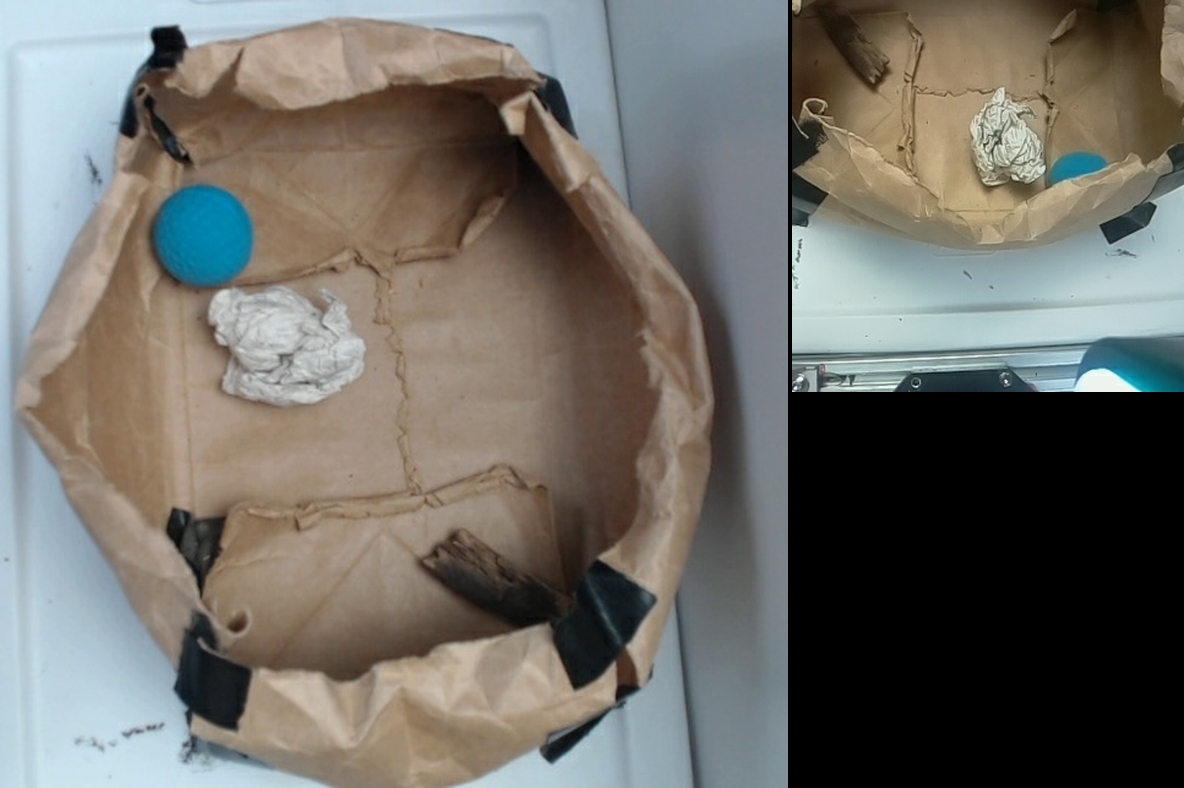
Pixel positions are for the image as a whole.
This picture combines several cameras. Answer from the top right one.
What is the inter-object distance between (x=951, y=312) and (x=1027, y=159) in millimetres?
116

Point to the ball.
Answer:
(1077, 166)

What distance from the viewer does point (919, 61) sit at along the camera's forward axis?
1.019ft

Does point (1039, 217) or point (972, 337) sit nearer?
point (1039, 217)

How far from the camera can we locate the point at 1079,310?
11.48 inches

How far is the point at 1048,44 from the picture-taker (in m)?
0.310

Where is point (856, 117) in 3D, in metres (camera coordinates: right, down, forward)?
(-0.096, -0.059, 0.293)

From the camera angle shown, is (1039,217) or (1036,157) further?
(1036,157)

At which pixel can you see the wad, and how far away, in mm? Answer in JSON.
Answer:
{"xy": [1004, 139], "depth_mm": 277}

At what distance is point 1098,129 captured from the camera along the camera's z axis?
322 millimetres

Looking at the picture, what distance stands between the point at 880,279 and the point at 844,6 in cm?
20.7

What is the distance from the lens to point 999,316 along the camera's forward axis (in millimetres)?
283

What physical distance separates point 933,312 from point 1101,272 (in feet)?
0.403

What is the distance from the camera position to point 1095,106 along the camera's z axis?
0.325 meters

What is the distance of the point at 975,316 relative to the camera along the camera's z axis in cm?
28.0

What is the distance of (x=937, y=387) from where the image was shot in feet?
0.837

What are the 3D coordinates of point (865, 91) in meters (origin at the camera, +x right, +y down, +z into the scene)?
(-0.090, -0.079, 0.298)

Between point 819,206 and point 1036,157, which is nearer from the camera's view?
point 819,206
